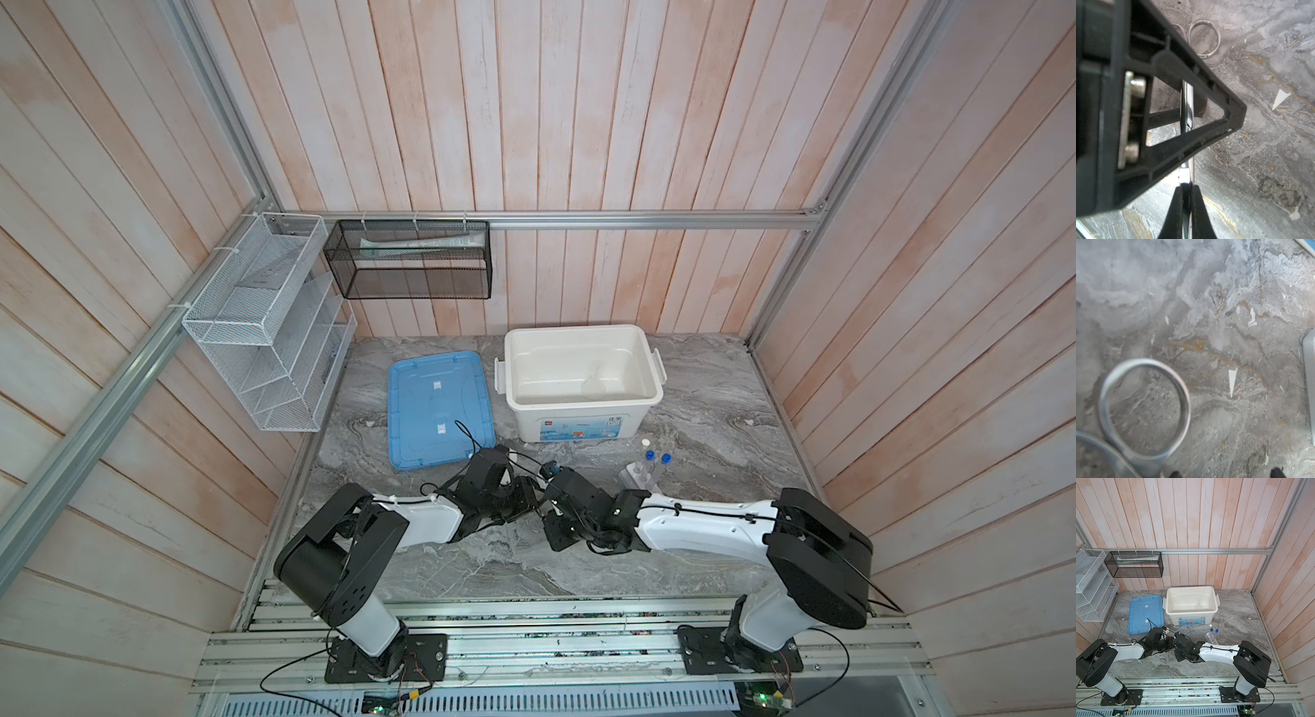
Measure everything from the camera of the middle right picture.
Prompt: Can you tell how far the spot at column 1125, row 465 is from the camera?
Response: 9.0cm

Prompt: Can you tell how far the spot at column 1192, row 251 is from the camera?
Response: 11.0cm

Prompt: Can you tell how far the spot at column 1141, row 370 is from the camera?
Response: 9.4cm

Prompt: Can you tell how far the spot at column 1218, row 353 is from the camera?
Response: 12.7cm

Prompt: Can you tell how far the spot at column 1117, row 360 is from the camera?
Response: 8.8cm

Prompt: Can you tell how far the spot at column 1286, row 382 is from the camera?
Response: 19.6cm

